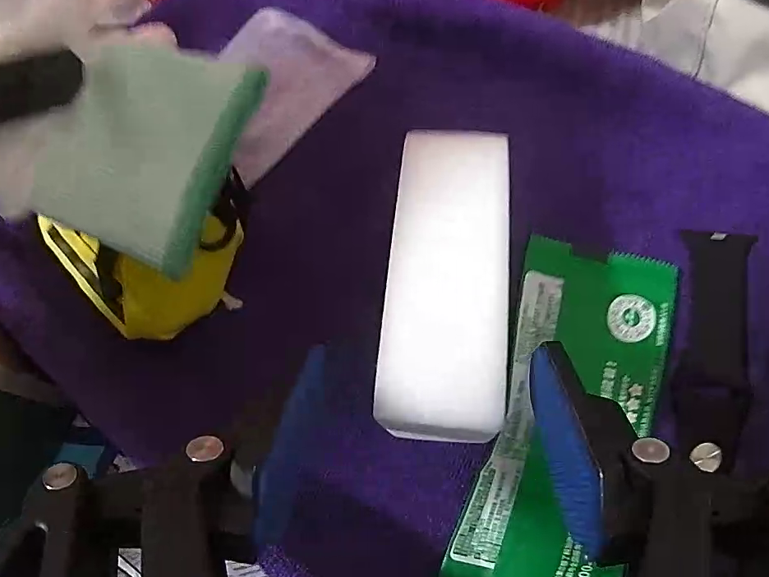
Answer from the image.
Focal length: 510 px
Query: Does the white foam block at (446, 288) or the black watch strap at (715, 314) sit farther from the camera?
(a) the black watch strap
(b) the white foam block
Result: (a)
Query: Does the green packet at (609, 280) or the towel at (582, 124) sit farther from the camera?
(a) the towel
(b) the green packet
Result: (a)
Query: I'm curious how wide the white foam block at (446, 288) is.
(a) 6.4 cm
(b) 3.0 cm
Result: (b)
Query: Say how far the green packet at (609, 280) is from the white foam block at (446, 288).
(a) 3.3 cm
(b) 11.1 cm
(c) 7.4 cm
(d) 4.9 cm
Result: (c)
